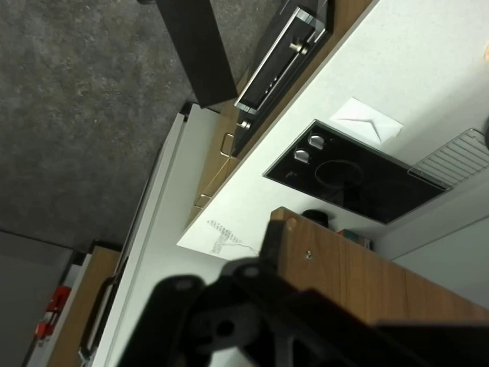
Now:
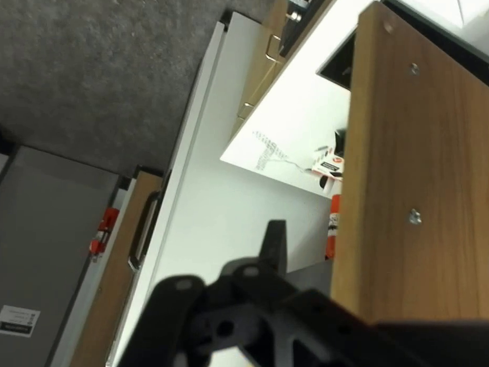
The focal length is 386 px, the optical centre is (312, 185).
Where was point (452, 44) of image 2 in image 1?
[374, 156]
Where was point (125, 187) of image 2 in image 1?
[79, 263]
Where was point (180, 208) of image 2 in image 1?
[136, 295]
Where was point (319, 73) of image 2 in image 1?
[265, 175]
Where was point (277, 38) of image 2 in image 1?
[231, 136]
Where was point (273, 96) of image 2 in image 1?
[226, 193]
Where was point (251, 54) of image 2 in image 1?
[209, 143]
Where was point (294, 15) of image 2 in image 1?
[244, 123]
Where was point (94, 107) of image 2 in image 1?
[50, 186]
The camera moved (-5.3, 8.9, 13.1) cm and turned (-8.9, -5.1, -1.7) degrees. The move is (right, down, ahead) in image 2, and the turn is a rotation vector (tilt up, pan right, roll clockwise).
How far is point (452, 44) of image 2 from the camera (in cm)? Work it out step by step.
Same point in image 1: (374, 156)
Lens distortion: small
Without the rotation = (374, 156) rotated by (8.9, 5.1, 1.7) degrees = (414, 96)
Parallax in y = 96 - 44 = 52 px
Pixels from centre = 96 - 185 = -89 px
Depth = (focal length * move down - pixels from centre * move ahead) / parallax = (386 * 8.9 - (-89) * 13.1) / 52 = (3435.4 - (-1165.9)) / 52 = 4601.3 / 52 = 88.5 cm
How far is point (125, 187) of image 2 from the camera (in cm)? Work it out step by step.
Same point in image 1: (79, 263)
Lens distortion: small
Without the rotation = (79, 263) rotated by (8.9, 5.1, 1.7) degrees = (126, 194)
Parallax in y = 194 - 187 = 7 px, too small to triangulate
Depth by eye: about 481.2 cm
